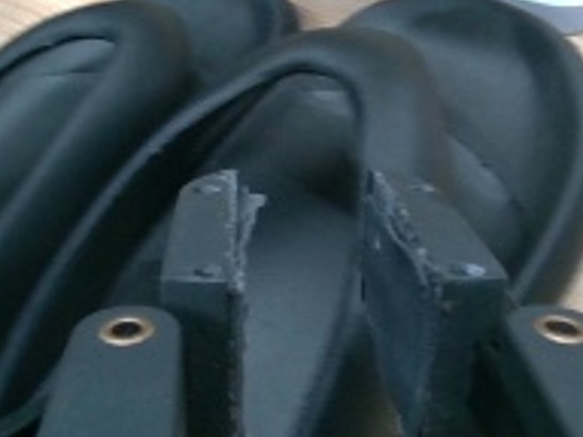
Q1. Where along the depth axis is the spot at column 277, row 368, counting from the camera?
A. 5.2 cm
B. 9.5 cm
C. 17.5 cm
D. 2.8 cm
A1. C

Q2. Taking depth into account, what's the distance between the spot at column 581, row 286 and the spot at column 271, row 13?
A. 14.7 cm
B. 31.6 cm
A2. A

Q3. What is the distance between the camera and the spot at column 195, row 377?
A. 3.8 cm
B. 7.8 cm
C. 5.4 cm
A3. B

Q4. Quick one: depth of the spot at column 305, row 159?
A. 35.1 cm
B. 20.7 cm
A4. B

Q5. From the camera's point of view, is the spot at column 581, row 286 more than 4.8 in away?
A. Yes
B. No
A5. A

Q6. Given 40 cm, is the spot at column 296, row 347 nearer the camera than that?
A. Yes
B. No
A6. A

